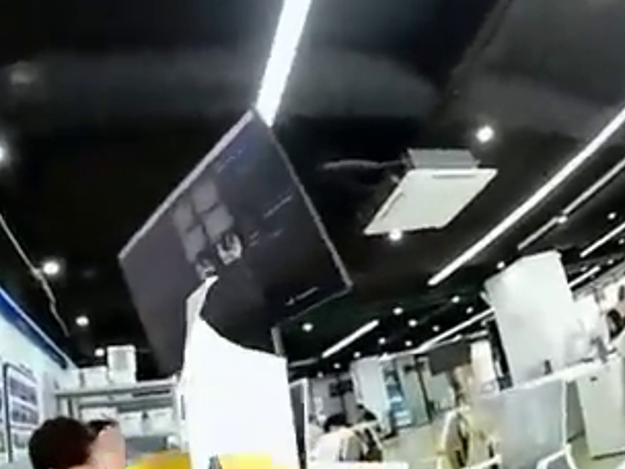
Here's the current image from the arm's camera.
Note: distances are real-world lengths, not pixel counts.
Euclidean pixel (64, 361)–pixel (366, 62) = 4.80 m
Euclidean pixel (307, 124)–pixel (547, 391) = 2.25 m
Euclidean pixel (416, 361)–pixel (508, 202) = 2.53 m
pixel (307, 124) camera range = 2.88 m
farthest of pixel (547, 391) and pixel (416, 361) = pixel (416, 361)
